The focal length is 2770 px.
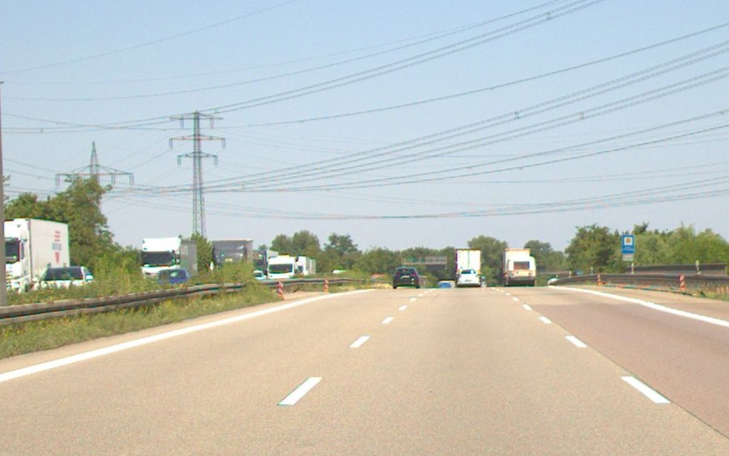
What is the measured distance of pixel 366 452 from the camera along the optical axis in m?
20.7

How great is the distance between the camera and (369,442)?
71.4ft

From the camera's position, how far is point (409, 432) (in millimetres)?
22891

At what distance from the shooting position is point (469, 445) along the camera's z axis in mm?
21024

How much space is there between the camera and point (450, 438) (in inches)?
867

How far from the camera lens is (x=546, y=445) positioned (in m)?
20.9

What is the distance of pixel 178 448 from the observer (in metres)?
20.7
